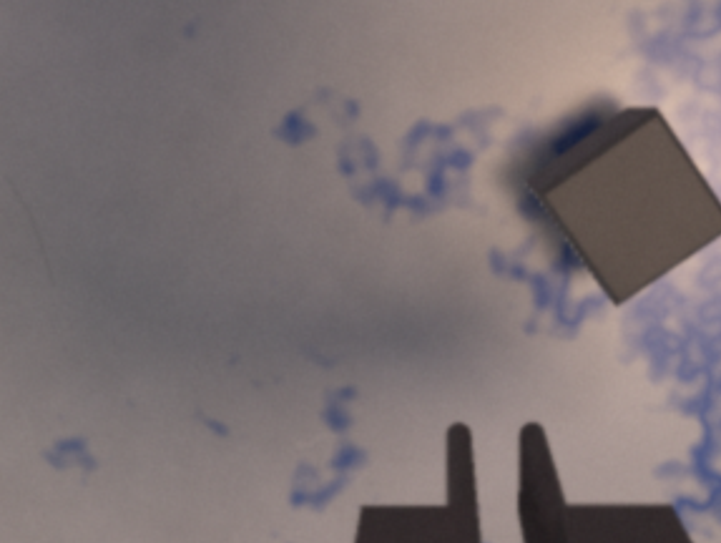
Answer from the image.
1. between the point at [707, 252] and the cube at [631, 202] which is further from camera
the point at [707, 252]
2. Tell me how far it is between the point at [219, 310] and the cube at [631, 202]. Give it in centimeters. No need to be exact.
around 11 cm
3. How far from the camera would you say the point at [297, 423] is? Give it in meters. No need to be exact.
around 0.21 m
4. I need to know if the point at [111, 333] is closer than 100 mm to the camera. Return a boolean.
false
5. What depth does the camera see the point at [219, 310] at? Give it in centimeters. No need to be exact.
around 21 cm
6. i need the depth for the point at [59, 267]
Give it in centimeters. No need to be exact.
around 21 cm
